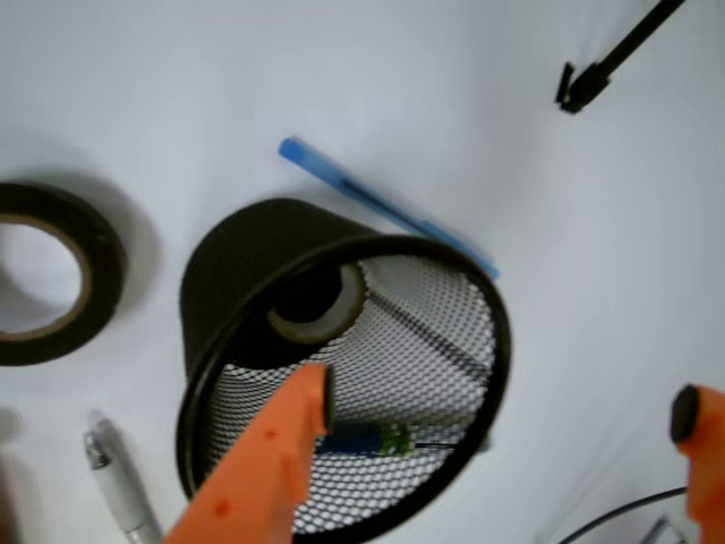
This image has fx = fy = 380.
Estimate depth: the surface at (331, 354). No need to be exact. Use a full sentence. Answer: The surface at (331, 354) is at a depth of 198 millimeters.
Distance of the surface at (205, 137) from the lens? No need to be exact. Use a full sentence. Answer: The surface at (205, 137) appears at a camera distance of 156 millimeters.
From the camera, how far is the surface at (104, 120)? No need to be exact. Use a full sentence. Answer: The camera is separated from the surface at (104, 120) by 140 millimeters.
Which is the closer of the two, the surface at (480, 44) or the surface at (705, 77)? Use a full sentence. Answer: In the depth comparison of the surface at (480, 44) and the surface at (705, 77), the closer one is the surface at (480, 44).
How far is the surface at (104, 120) to the surface at (705, 77)? No need to be exact. Use a full sentence. Answer: The surface at (705, 77) lies at a distance from the surface at (104, 120) of about 397 millimeters.
I want the depth gap: how far behind the surface at (340, 339) is the surface at (623, 322)? No need to be exact. Use a full sentence. Answer: The surface at (623, 322) sits deeper in the scene than the surface at (340, 339), by 139 millimeters.
Estimate the distance that separates the surface at (340, 339) and the surface at (205, 137). No need to be exact. Use a full sentence. Answer: The surface at (205, 137) lies at a distance from the surface at (340, 339) of about 110 millimeters.
